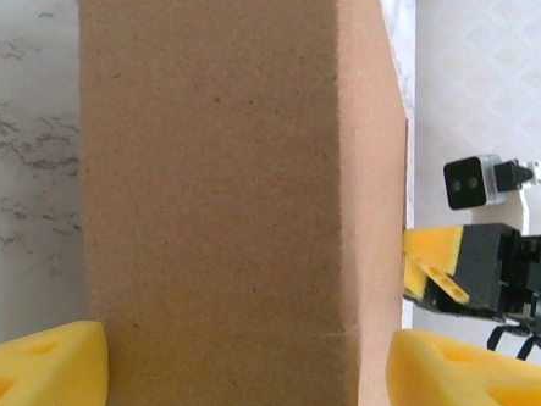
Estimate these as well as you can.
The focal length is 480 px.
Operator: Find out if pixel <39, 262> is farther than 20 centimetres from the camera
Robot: no
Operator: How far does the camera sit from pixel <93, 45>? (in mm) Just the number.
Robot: 88
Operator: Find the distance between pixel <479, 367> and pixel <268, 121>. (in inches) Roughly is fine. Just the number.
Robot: 2
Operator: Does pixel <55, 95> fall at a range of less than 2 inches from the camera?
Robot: no
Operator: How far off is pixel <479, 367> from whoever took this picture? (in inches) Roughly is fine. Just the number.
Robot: 3
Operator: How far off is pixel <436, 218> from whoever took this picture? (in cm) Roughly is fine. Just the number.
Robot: 73
